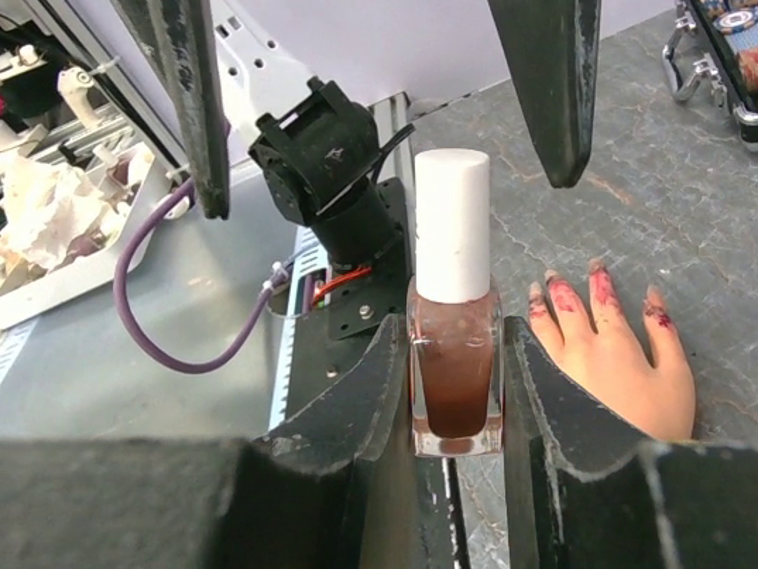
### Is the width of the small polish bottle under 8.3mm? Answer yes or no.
No.

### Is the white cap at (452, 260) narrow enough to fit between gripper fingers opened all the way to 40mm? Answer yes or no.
Yes.

